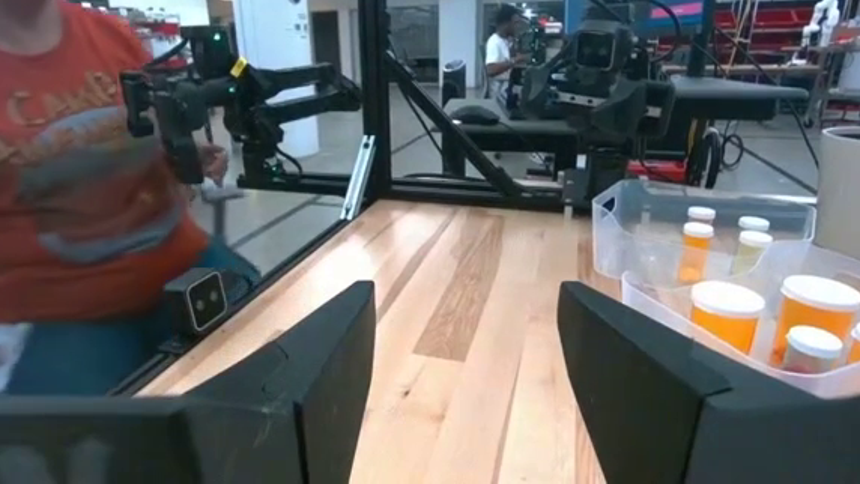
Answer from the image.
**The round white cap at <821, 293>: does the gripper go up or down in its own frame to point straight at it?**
It's down.

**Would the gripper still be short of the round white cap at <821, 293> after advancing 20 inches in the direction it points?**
no

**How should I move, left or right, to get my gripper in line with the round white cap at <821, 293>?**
I'd say right.

